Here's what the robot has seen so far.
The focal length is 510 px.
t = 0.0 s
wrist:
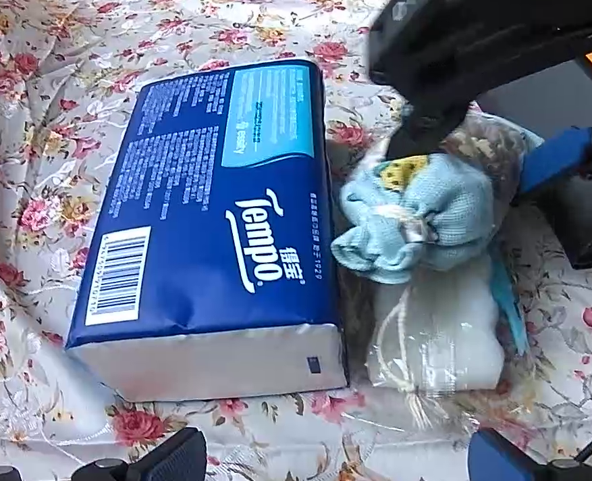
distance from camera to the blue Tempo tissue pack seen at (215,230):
17 cm
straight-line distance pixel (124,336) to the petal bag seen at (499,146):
15 cm
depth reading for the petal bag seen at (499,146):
18 cm
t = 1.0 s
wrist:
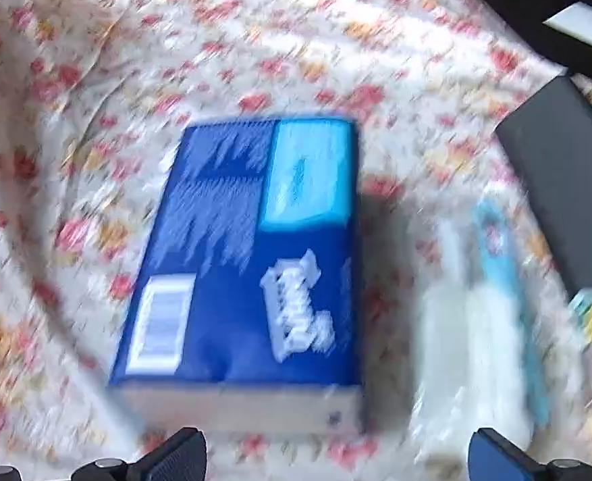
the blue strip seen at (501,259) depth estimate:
24 cm
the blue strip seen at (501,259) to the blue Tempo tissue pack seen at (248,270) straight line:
13 cm
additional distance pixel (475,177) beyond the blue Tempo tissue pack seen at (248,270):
11 cm
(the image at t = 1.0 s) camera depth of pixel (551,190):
25 cm
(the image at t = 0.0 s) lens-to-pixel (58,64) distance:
36 cm
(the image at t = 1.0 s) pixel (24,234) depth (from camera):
28 cm
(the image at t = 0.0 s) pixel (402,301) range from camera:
17 cm
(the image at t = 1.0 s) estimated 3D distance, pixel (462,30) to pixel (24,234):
40 cm
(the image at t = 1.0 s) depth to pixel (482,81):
35 cm
